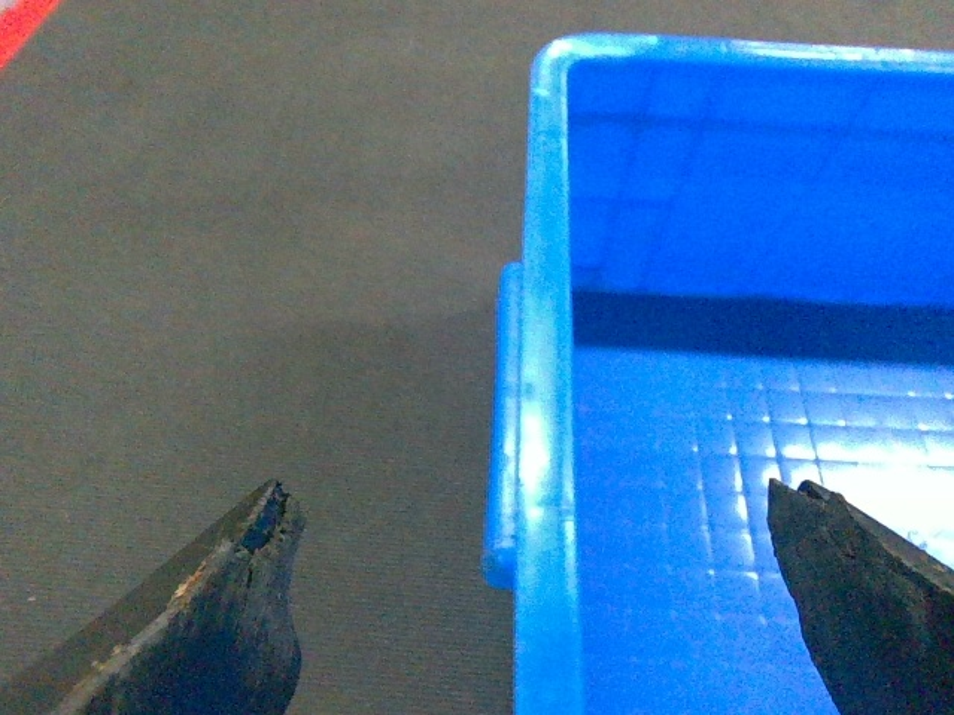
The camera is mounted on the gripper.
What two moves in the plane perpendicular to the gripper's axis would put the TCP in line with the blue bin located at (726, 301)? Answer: Move 14.4 centimeters to the right and 8.9 centimeters down.
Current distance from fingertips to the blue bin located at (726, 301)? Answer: Looks like 32.7 centimeters.
